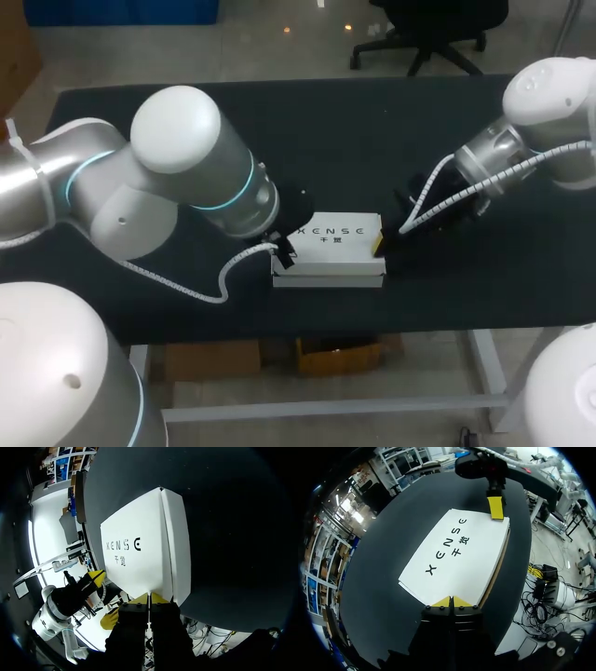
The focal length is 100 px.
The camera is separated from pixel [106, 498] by 0.235 meters.
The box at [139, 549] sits 0.109 meters from the camera.
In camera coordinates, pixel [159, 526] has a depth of 0.086 meters.
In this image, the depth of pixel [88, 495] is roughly 0.397 meters.
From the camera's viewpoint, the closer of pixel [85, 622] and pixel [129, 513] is pixel [129, 513].
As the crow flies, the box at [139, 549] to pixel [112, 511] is 0.188 meters.
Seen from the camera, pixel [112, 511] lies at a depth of 0.228 meters.
